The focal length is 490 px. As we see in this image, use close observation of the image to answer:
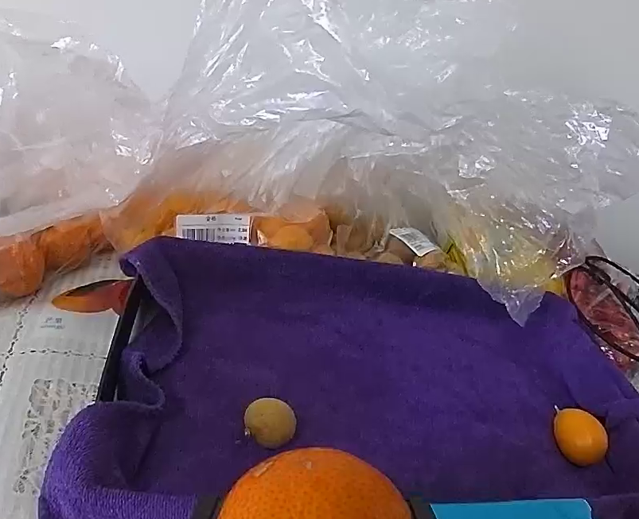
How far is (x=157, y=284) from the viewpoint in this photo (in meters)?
0.293

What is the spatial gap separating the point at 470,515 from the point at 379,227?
0.254 metres

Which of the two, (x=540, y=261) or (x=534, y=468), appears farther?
(x=540, y=261)

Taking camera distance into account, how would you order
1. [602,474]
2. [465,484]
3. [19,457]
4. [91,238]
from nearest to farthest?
[19,457] → [465,484] → [602,474] → [91,238]

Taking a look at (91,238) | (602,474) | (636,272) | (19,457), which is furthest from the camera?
(636,272)

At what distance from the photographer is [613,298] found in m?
0.405

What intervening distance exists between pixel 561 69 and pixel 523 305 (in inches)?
11.86

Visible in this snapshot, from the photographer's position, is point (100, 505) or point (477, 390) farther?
point (477, 390)

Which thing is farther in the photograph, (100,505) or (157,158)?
(157,158)

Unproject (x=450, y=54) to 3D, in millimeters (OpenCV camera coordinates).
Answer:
(82, -136, 289)

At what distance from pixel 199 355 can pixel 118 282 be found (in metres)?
0.105

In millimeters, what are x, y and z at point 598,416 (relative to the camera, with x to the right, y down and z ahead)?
(196, 98, 287)

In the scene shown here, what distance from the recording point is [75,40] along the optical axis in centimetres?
20.9

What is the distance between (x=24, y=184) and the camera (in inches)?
9.14

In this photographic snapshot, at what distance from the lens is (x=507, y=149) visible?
0.918ft

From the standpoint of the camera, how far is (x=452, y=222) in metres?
0.362

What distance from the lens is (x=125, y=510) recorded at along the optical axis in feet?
0.504

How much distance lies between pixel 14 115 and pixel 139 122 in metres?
0.070

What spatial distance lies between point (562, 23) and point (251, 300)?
421 millimetres

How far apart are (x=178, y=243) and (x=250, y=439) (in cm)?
15.1

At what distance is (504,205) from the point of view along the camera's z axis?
0.306 m

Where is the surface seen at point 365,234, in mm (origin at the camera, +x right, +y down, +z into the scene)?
(35, -19, 376)

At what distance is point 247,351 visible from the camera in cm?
29.3
